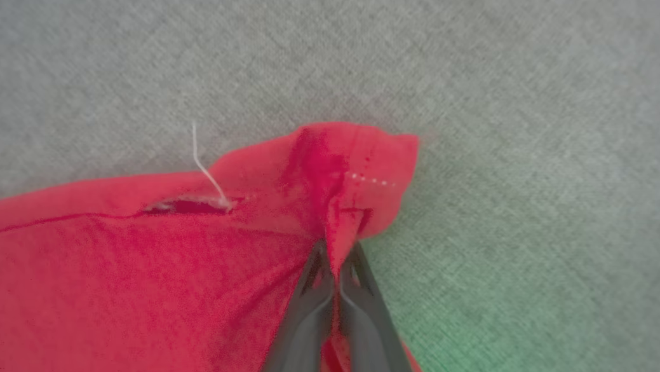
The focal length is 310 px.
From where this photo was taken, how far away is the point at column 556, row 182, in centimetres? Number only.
9.7
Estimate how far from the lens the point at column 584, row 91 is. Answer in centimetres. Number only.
10.1
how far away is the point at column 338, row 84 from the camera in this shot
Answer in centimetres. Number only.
9.4
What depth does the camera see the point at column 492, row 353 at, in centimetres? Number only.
9.2
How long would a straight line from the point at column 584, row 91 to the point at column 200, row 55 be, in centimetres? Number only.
12.2
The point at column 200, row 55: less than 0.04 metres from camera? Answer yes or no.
No.
